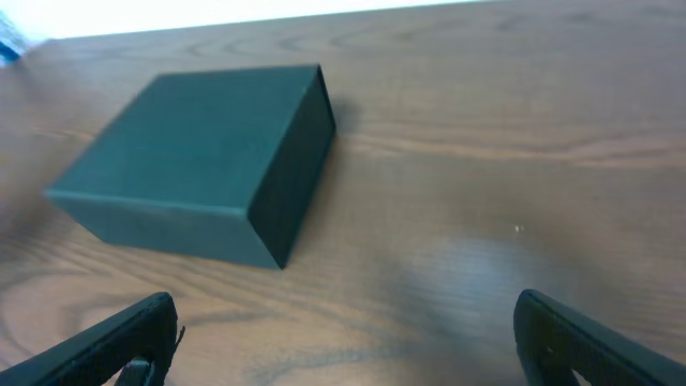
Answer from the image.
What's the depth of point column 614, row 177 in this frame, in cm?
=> 28.3 centimetres
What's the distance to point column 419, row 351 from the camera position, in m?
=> 0.230 metres
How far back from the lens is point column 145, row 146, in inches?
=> 12.0 inches
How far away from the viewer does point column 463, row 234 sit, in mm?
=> 278 millimetres
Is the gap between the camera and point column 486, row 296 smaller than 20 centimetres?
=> No
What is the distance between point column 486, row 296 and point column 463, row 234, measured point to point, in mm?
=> 53 millimetres
